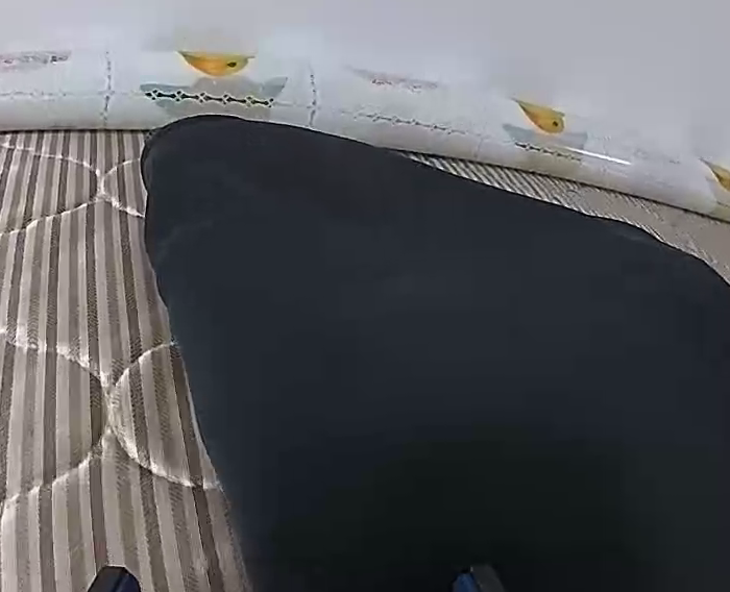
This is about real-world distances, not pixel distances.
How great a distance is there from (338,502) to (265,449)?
0.84 inches

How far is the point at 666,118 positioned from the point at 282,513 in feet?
1.699

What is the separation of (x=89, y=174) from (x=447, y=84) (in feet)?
0.814

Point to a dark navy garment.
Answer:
(516, 422)

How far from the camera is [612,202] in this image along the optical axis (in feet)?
1.607

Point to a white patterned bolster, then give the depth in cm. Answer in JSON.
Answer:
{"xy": [203, 94], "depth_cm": 34.8}

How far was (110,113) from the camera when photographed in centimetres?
33.3

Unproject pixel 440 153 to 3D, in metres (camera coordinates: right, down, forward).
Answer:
(0.053, -0.100, 0.436)

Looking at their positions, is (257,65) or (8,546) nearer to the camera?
(8,546)

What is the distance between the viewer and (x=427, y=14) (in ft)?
1.290

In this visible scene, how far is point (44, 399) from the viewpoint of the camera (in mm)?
189

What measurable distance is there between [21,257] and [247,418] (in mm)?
156

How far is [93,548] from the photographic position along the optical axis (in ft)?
0.505

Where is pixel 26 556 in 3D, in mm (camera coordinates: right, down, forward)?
(-92, 68, 145)

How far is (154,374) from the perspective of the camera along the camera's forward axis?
212mm

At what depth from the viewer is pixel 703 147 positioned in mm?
543

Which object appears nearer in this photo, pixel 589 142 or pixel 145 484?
pixel 145 484

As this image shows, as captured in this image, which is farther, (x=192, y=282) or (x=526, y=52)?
(x=526, y=52)

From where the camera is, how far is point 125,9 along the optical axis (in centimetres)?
33.0
